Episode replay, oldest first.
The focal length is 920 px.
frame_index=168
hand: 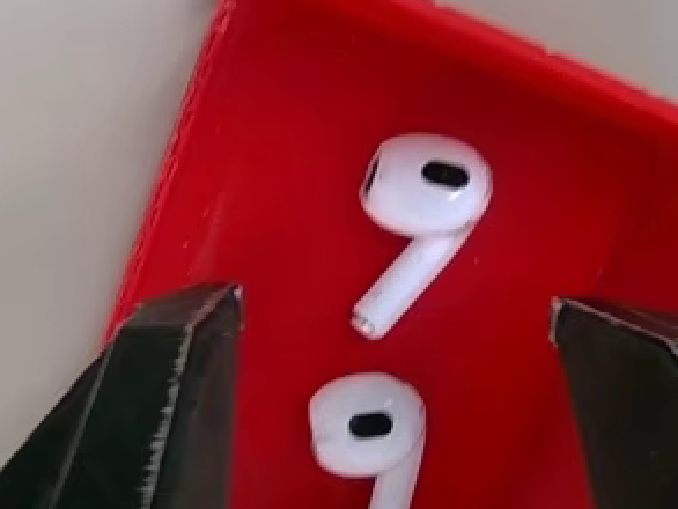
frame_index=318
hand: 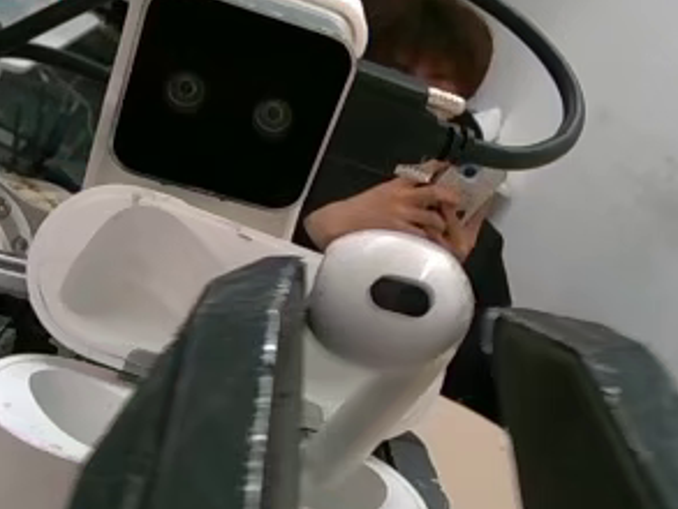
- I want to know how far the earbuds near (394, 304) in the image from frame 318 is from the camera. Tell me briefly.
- Roughly 97 millimetres.
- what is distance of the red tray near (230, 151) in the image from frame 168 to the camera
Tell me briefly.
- Approximately 127 millimetres.
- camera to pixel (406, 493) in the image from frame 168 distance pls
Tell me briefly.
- About 138 millimetres.
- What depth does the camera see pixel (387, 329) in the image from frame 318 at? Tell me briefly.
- The camera is 97 millimetres from pixel (387, 329) in the image from frame 318.
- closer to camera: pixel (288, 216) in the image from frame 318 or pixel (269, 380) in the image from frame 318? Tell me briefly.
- Pixel (269, 380) in the image from frame 318 is nearer.
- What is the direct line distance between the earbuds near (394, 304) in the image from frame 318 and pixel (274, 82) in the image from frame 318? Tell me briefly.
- Straight line: 89 millimetres.
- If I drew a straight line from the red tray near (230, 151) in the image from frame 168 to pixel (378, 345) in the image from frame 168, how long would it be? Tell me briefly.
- About 37 millimetres apart.
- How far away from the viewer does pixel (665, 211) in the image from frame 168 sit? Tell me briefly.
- That's 131 millimetres.
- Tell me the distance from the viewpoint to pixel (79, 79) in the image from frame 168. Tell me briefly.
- The depth is 124 millimetres.
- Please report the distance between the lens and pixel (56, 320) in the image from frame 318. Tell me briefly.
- About 144 millimetres from the camera.
